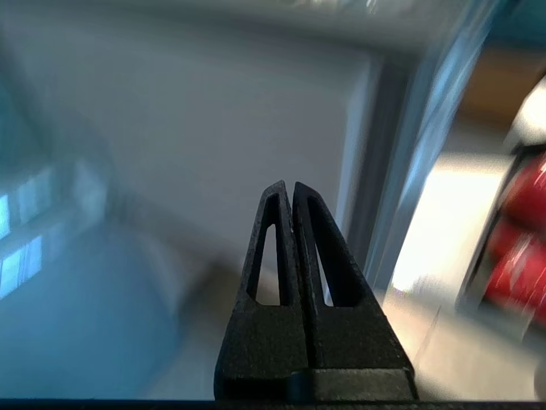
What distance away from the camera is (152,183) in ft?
1.560

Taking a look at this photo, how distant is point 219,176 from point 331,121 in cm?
15.0

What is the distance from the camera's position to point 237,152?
34.4 cm

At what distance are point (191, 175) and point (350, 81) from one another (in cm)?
22.2

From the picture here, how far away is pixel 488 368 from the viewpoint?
1254 millimetres

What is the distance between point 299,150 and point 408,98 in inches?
3.70

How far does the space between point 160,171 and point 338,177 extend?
0.235m

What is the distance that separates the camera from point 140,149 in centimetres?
43.6

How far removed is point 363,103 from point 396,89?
0.024m

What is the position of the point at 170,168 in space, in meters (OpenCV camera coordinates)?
(-0.122, -0.043, 0.428)

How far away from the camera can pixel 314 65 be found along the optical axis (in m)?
0.249

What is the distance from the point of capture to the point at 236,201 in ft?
1.297

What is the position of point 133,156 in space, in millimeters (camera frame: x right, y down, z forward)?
(-179, -62, 460)

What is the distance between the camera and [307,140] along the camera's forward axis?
29.8 centimetres

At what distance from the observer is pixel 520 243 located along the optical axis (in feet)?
1.659

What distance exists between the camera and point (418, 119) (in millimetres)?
258

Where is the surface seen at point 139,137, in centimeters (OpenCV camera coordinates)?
(-15.7, -7.8, 42.0)

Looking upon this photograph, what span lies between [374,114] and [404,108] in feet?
0.069
